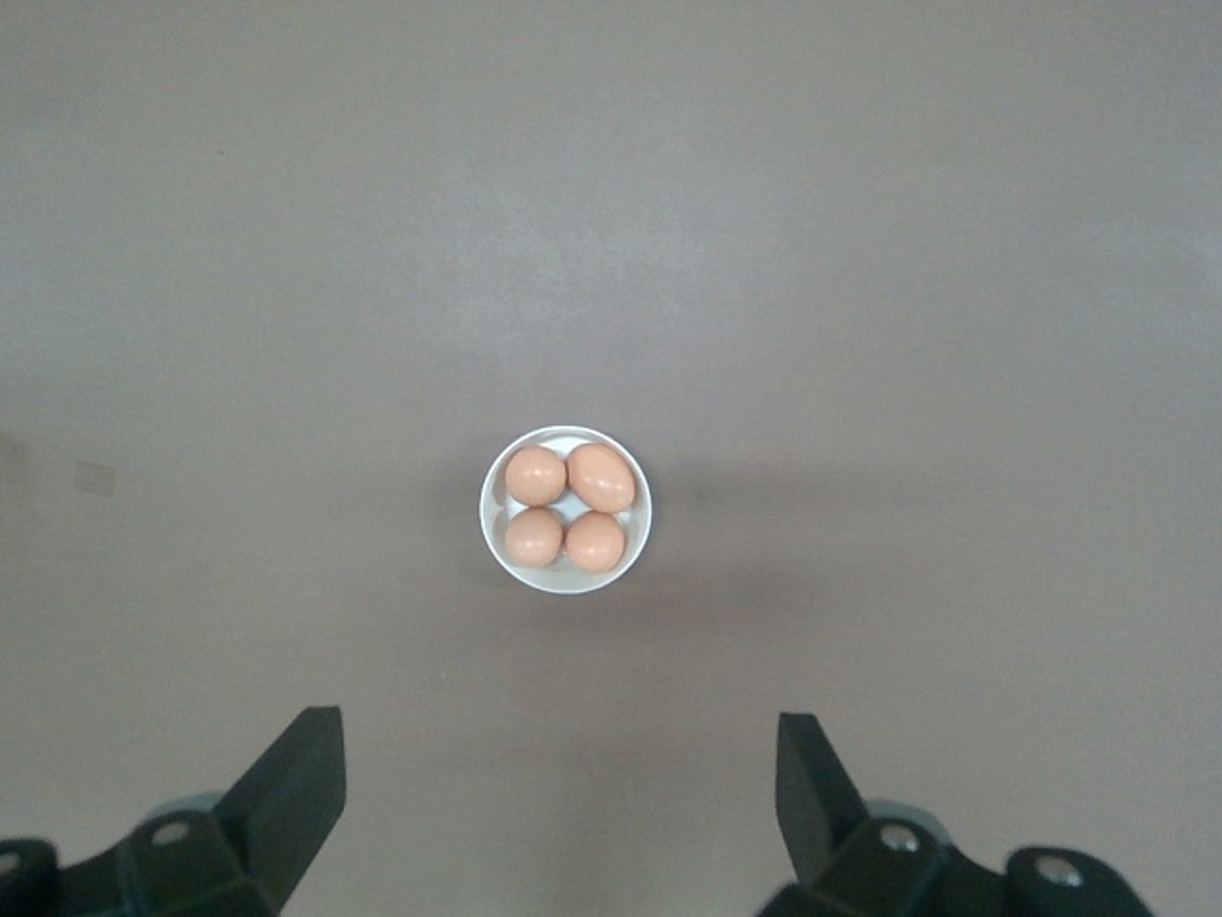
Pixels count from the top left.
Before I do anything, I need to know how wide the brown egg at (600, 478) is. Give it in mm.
Just about 54 mm.
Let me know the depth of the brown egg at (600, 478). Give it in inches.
Somewhere near 20.1 in.
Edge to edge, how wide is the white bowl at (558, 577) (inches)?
About 4.7 in, judging by the image.
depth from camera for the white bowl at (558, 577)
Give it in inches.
The camera is 20.5 in from the white bowl at (558, 577).
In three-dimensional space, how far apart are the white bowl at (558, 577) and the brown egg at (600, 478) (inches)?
3.0 in
